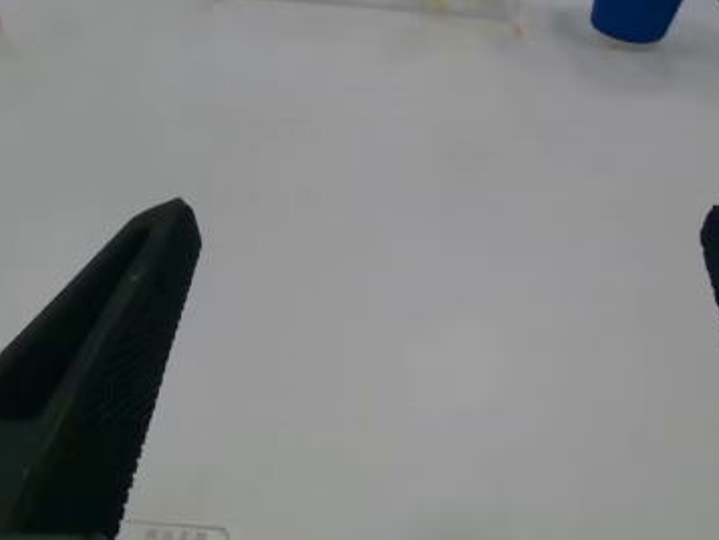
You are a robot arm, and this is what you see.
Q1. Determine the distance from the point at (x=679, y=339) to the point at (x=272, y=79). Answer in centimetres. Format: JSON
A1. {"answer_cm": 28.8}

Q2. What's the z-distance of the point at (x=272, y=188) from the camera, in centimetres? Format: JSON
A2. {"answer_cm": 34.5}

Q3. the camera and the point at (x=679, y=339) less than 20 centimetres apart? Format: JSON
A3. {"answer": false}

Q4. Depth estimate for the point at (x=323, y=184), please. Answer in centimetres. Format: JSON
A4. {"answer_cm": 34.9}

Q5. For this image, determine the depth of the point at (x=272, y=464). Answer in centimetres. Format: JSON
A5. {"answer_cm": 23.5}

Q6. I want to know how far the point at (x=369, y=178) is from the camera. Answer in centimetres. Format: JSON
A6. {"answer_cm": 35.4}

